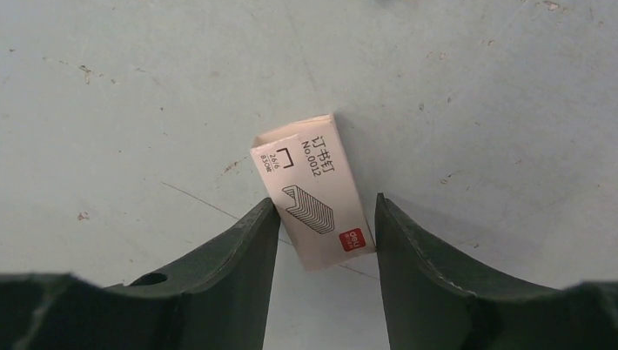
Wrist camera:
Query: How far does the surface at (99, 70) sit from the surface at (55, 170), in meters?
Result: 0.044
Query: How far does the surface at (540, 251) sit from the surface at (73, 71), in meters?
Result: 0.204
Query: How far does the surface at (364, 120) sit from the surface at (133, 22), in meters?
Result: 0.086
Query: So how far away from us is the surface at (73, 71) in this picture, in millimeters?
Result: 132
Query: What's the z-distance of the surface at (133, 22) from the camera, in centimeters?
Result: 12.6
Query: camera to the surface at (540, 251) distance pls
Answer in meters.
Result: 0.167
